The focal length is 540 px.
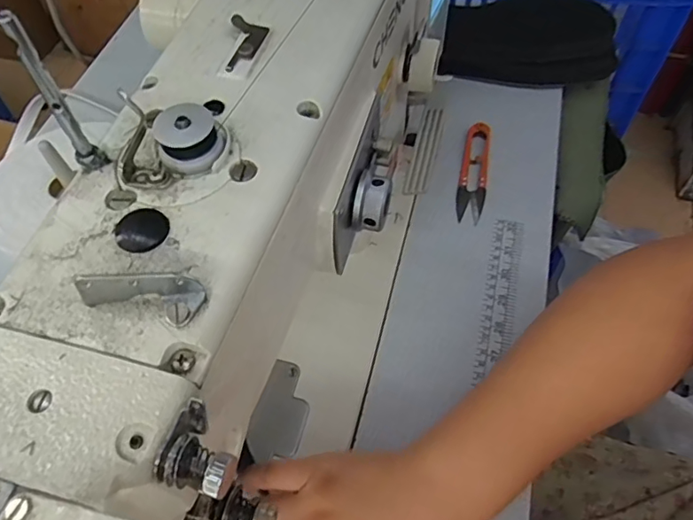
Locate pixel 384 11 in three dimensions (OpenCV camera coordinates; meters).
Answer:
(0.022, -0.148, 0.323)

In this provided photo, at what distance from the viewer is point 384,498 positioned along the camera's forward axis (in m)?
0.29

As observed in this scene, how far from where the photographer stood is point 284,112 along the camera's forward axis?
24.9 centimetres

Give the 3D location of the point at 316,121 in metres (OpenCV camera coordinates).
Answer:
(-0.014, -0.065, 0.252)

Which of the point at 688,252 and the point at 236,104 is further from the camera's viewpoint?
the point at 688,252

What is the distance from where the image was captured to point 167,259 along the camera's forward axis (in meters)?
0.21

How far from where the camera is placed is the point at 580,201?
53.4cm

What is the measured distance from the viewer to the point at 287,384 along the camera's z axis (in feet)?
1.38

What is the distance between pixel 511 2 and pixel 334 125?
1.462ft

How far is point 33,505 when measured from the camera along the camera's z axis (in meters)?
0.16

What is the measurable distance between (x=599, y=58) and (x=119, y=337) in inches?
22.69

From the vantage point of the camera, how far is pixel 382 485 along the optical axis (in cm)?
29.5

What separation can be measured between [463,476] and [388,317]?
0.17 metres

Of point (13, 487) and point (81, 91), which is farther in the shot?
point (81, 91)

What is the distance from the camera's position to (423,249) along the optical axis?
480 mm

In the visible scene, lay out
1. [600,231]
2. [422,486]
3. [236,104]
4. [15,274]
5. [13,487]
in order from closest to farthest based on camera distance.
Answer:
[13,487]
[15,274]
[236,104]
[422,486]
[600,231]

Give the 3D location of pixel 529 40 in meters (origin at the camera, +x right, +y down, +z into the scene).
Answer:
(0.195, -0.235, 0.577)

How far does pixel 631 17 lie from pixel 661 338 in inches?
20.01

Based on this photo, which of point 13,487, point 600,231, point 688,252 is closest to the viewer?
point 13,487

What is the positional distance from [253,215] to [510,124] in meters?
0.42

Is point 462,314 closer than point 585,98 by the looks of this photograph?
Yes

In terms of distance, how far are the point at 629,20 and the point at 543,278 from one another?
39.6cm

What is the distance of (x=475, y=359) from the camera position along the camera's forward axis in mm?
423
